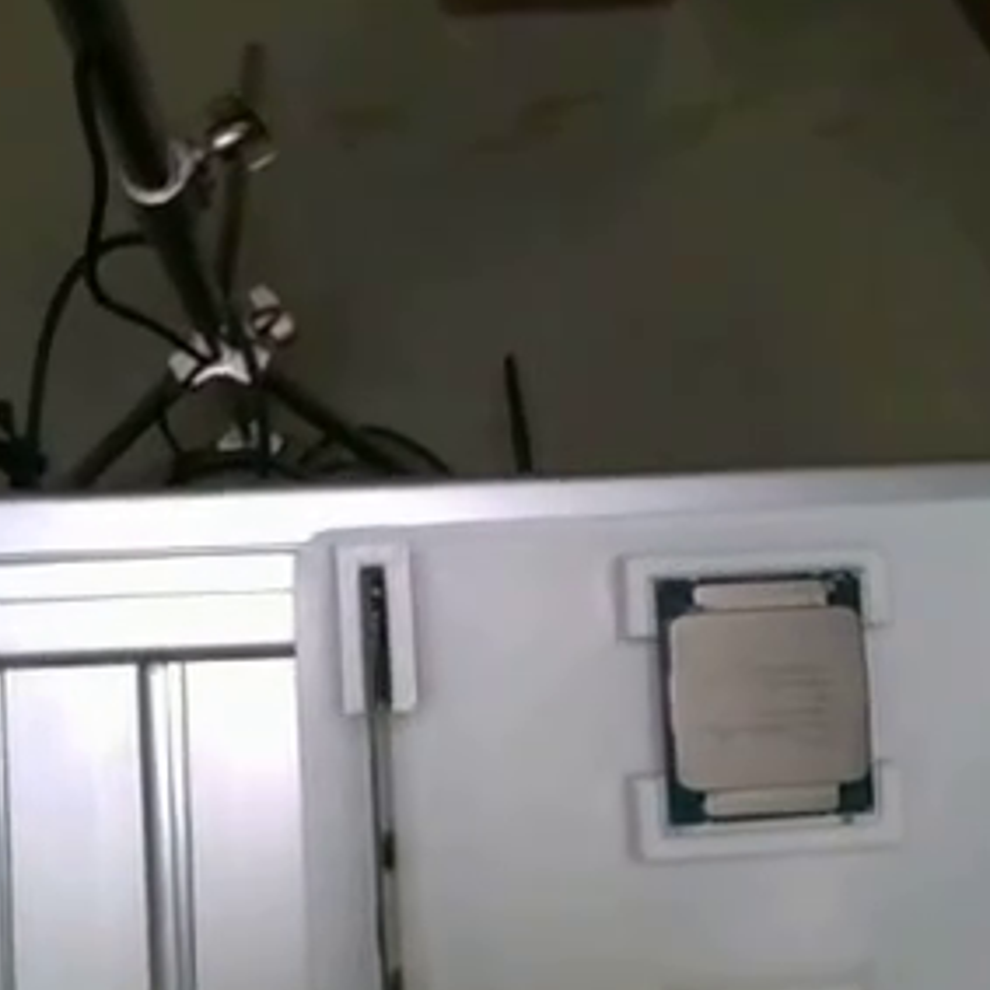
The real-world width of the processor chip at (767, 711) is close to 4.4 centimeters.
